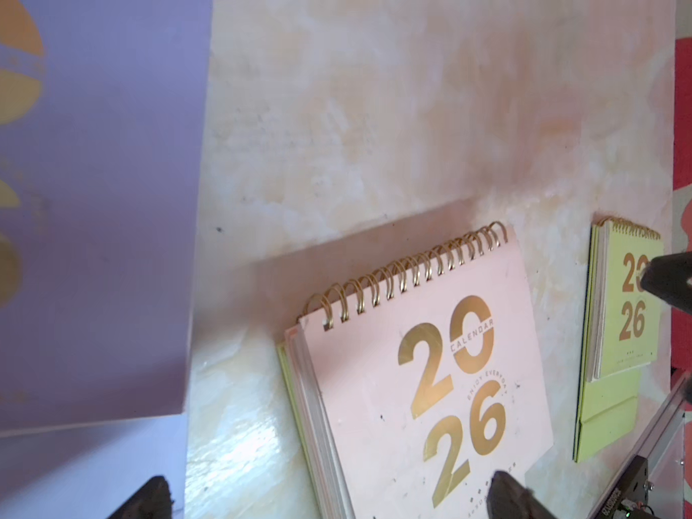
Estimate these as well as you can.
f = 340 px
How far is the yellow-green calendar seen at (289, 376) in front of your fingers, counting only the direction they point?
Approximately 5 cm
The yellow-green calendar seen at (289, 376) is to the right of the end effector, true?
No
